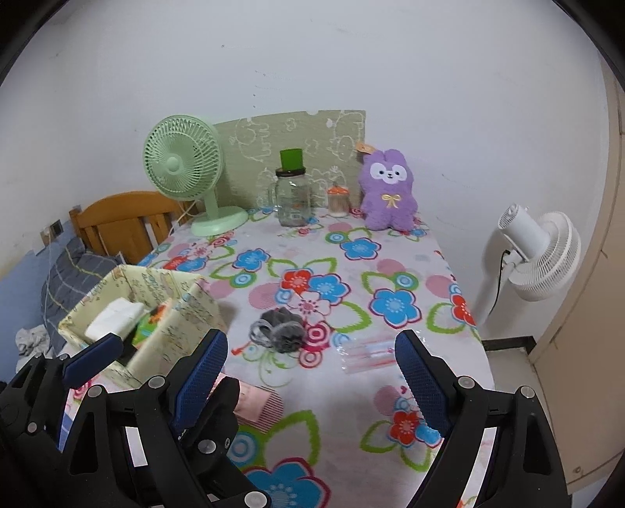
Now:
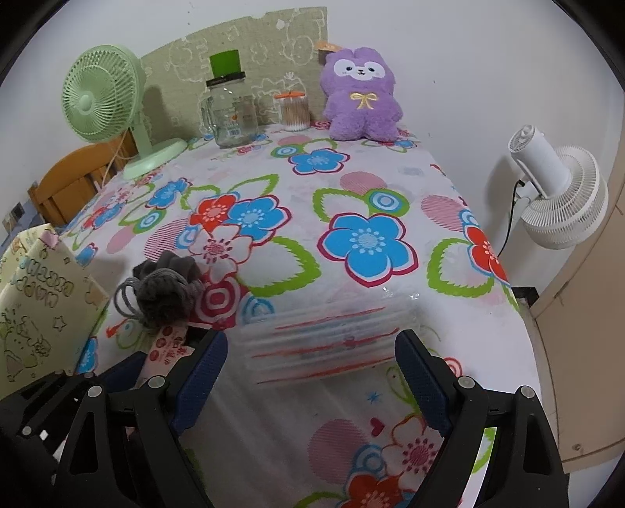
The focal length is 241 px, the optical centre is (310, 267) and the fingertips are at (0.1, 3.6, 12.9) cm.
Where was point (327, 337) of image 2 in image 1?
[379, 348]
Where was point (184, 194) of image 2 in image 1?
[267, 263]
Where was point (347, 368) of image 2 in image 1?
[389, 362]
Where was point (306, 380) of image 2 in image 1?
[370, 367]
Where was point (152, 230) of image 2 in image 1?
[249, 287]
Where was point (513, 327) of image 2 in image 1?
[474, 348]
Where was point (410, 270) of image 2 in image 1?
[417, 320]
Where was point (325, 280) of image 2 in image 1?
[374, 325]
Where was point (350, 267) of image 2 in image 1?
[386, 319]
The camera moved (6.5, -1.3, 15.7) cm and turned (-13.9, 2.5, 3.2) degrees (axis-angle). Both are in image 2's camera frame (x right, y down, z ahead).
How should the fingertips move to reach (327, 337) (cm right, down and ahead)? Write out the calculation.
Match in image 1: (379, 348)
Lens distortion: too large to triangulate
Estimated depth ≈ 14.1 cm
Right of the camera = (x - centre x) * depth / focal length = (327 - 310) * 14.1 / 241 = 1.0 cm
Down from the camera = (y - centre y) * depth / focal length = (337 - 267) * 14.1 / 241 = 4.1 cm
From the fingertips = (right, down, depth) - fingertips = (1.0, 4.1, 14.1) - (0.1, 3.6, 12.9) = (0.9, 0.5, 1.2) cm
Between the fingers? maybe
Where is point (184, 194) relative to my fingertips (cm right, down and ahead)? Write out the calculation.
Match in image 1: (267, 263)
Lens distortion: too large to triangulate
Estimated depth ≈ 28.4 cm
Right of the camera ≈ -17.2 cm
Down from the camera ≈ -9.9 cm
From the fingertips = (right, down, depth) - fingertips = (-17.2, -9.9, 28.4) - (0.1, 3.6, 12.9) = (-17.3, -13.5, 15.5) cm
Between the fingers? no
